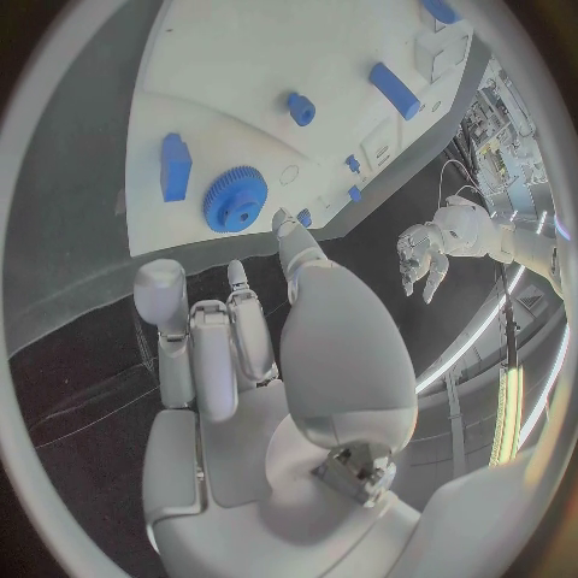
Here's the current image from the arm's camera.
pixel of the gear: (234,199)
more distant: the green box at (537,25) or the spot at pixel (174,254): not in this picture
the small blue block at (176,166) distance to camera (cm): 5.8
